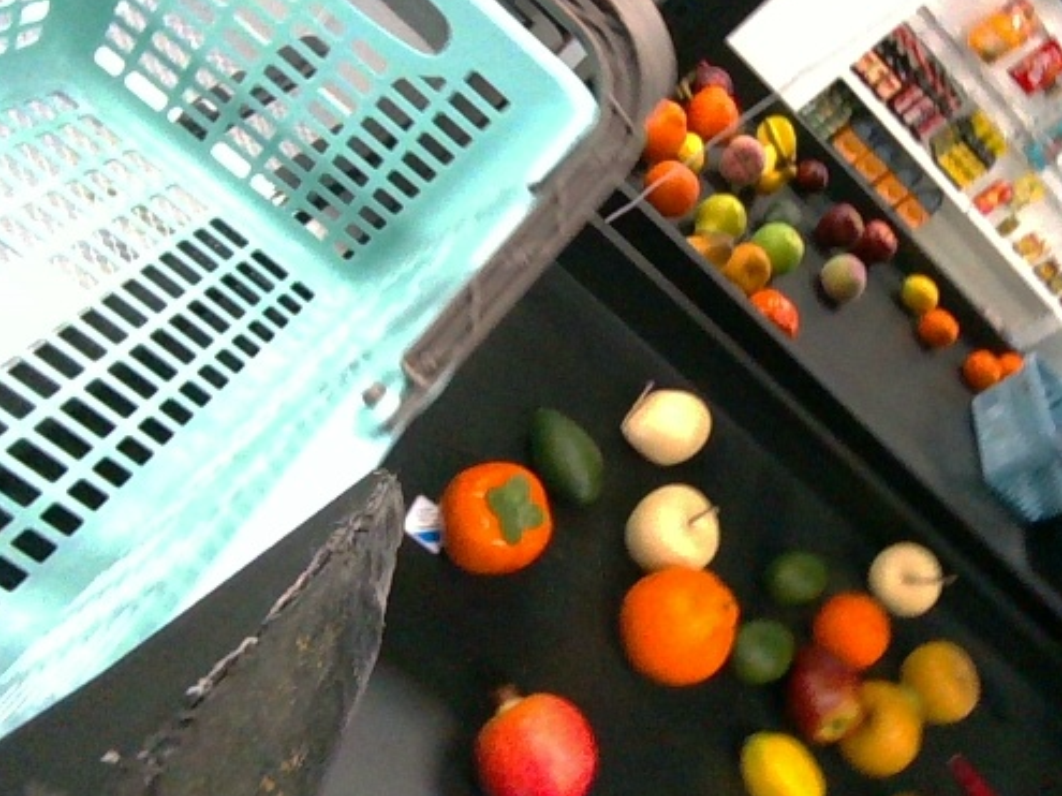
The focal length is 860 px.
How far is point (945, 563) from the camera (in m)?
1.149
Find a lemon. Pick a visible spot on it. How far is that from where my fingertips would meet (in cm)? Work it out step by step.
Where the fingertips would meet: pixel (736, 506), depth ≈ 10.2 cm
Lemon: pixel (782, 775), depth ≈ 73.6 cm
Forward = object depth − fingertip depth = 73.6 − 10.2 = 63.4 cm
Right of the fingertips ≈ 9.6 cm
Down from the fingertips ≈ 36.8 cm
Straight-line distance = √(forward² + right² + down²) = √(63.4² + 9.6² + 36.8²) = 73.9 cm
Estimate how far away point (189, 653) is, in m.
0.069
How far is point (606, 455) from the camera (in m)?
0.843
